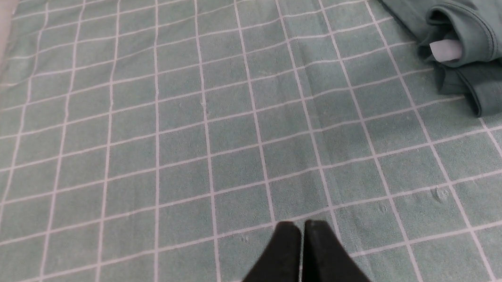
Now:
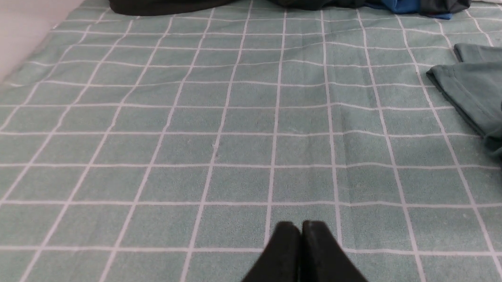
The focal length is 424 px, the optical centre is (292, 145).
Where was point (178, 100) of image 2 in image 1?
[158, 66]
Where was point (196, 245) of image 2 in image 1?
[215, 189]
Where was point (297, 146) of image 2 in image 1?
[270, 87]
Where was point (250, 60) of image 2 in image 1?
[207, 7]
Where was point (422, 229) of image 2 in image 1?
[377, 137]
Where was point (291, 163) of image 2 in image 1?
[268, 105]
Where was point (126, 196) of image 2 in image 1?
[149, 163]
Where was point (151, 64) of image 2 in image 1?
[121, 33]
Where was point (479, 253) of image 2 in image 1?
[420, 145]
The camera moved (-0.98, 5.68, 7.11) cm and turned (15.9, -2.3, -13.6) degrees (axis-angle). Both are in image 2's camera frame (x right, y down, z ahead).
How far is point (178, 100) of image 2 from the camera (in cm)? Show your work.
In image 1: (158, 66)
Lens distortion: small
Corrected for the turn = (158, 66) rotated by (-15.9, 2.3, 13.6) degrees = (187, 157)
Parallax in y = 157 - 100 = 57 px
Pixels from centre = 157 - 145 = 12 px
Depth = (focal length * move down - pixels from centre * move ahead) / parallax = (424 * 5.68 - 12 * 7.11) / 57 = (2408.32 - 85.32) / 57 = 2323 / 57 = 40.8 cm
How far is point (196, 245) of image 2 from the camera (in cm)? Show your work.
In image 1: (215, 189)
Lens distortion: small
Corrected for the turn = (215, 189) rotated by (-15.9, 2.3, 13.6) degrees = (205, 294)
Parallax in y = 294 - 245 = 49 px
Pixels from centre = 294 - 145 = 149 px
Depth = (focal length * move down - pixels from centre * move ahead) / parallax = (424 * 5.68 - 149 * 7.11) / 49 = (2408.32 - 1059.39) / 49 = 1348.93 / 49 = 27.5 cm
